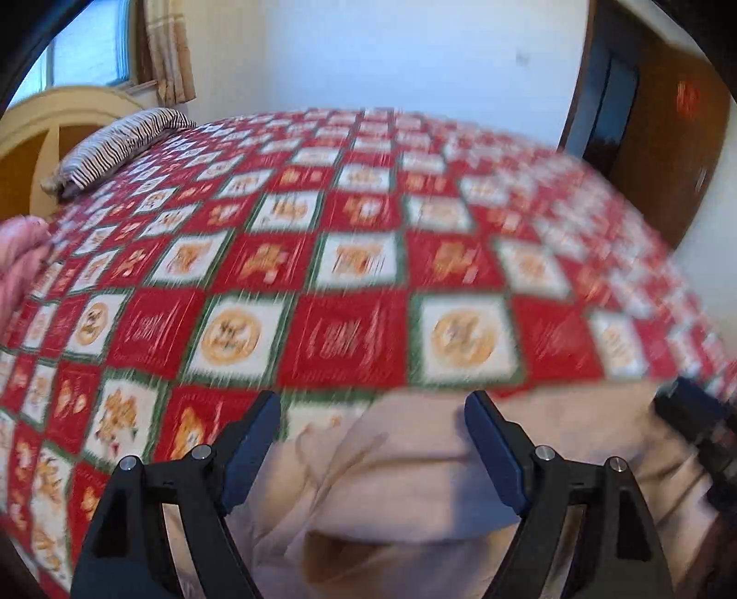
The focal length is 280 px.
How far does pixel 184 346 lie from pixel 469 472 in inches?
8.92

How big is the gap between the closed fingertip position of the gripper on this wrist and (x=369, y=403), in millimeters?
59

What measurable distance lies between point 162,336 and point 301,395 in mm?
140

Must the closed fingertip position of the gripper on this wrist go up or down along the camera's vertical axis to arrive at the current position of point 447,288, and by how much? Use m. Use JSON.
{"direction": "up", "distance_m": 0.062}

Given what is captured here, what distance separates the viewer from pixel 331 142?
508 millimetres

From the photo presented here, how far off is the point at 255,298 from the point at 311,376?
95mm

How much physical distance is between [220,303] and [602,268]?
18.75 inches

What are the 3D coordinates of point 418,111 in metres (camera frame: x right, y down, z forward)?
(0.291, -1.270, 1.394)

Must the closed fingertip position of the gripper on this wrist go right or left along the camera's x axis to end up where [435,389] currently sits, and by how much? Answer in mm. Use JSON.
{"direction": "right", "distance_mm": 45}

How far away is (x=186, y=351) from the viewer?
0.200 m

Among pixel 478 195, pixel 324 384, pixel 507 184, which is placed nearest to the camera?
pixel 324 384

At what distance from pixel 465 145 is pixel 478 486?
709 millimetres

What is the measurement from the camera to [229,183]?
38.5 cm

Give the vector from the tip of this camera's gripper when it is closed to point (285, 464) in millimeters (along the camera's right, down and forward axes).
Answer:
(-49, 49, 12)

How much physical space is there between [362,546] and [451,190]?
0.433 metres

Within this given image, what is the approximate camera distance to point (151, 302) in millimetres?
221

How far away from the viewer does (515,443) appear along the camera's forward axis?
0.256 ft

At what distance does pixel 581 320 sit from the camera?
0.775ft

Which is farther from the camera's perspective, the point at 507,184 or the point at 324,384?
the point at 507,184

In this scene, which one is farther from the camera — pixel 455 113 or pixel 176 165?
pixel 455 113

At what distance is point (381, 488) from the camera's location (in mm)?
106

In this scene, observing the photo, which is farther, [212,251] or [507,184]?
[507,184]

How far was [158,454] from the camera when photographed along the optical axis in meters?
0.146

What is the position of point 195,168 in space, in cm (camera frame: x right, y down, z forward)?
(-36.2, -30.8, 44.5)

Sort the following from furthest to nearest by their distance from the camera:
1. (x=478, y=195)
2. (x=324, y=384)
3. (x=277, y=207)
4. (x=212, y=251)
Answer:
(x=478, y=195) → (x=277, y=207) → (x=212, y=251) → (x=324, y=384)

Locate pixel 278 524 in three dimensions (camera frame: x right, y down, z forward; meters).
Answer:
(-0.049, 0.110, 0.117)

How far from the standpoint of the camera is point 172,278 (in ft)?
0.793
